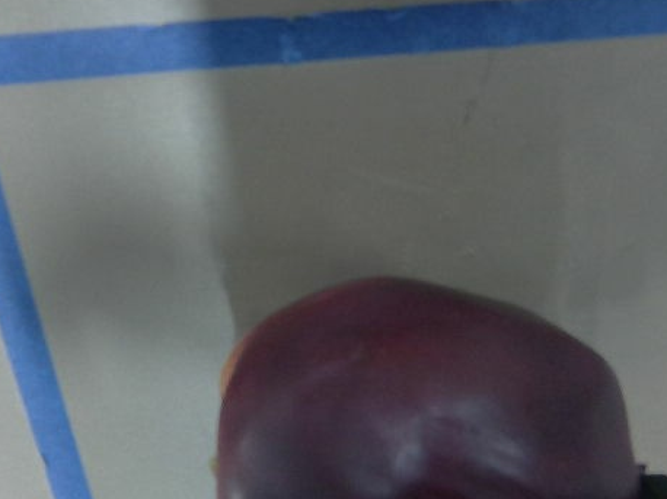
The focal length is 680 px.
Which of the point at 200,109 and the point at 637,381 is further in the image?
the point at 637,381

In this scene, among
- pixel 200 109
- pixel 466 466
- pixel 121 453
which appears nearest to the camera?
pixel 466 466

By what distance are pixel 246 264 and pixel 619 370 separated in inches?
4.16

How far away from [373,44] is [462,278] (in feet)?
0.20

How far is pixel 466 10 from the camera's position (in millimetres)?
144

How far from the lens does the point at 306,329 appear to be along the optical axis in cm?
14.6

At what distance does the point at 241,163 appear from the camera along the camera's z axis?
15.3 centimetres

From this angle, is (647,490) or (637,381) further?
(637,381)

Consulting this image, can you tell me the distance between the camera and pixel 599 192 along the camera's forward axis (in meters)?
0.16

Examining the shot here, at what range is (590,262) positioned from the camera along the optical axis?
16.9cm

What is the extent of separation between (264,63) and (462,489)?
9.6 centimetres

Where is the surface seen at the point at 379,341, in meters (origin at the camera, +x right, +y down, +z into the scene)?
(0.009, 0.019, 0.139)

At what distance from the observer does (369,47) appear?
14.5 cm

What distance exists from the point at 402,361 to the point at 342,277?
3.6 centimetres

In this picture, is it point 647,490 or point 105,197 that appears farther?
point 105,197

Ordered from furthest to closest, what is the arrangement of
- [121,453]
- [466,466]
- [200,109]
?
[121,453], [200,109], [466,466]

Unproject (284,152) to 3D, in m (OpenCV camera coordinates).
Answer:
(-0.011, -0.022, 0.153)

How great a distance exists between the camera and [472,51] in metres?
0.15

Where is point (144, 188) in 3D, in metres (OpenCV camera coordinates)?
(-0.043, -0.014, 0.155)

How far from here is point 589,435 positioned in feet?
0.46

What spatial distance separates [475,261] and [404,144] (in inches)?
1.39

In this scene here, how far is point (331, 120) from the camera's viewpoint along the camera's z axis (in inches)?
5.94
